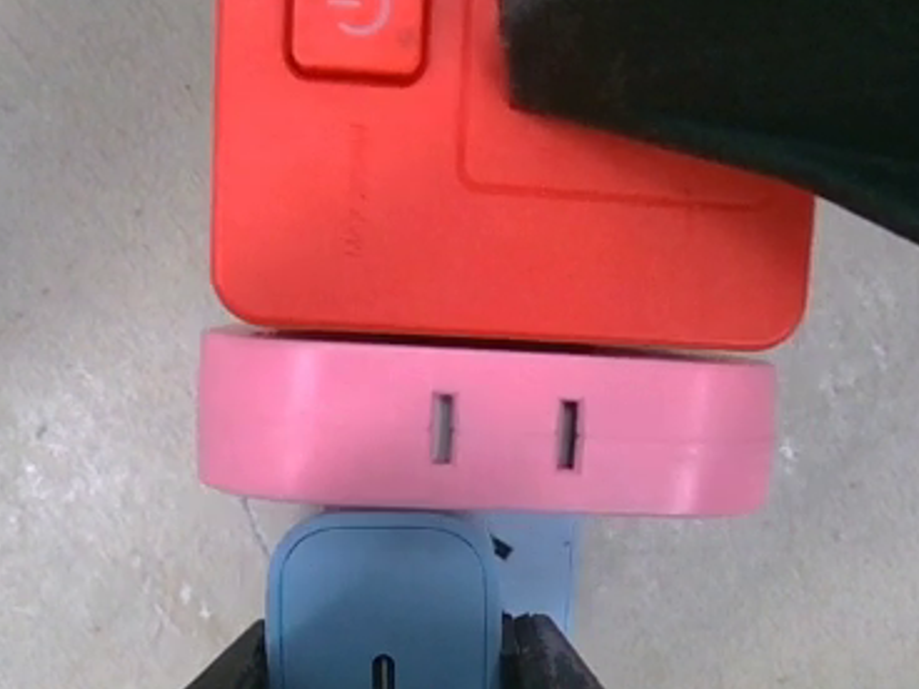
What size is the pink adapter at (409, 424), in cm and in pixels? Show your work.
True span ≈ 6.0 cm
Edges: (201, 412), (772, 447)
Span in pixels = √((772 - 201)² + (447 - 412)²) = 572 px
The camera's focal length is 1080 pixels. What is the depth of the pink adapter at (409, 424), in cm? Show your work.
Depth = focal length · true span / span in pixels = 1080 · 6.0 / 572 = 11.3 cm
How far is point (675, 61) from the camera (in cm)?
8.5
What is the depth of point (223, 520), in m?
0.195
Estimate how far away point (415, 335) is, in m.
0.108
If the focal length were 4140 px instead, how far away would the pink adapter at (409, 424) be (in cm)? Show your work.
Depth = focal length · true span / span in pixels = 4140 · 6.0 / 572 = 43.4 cm
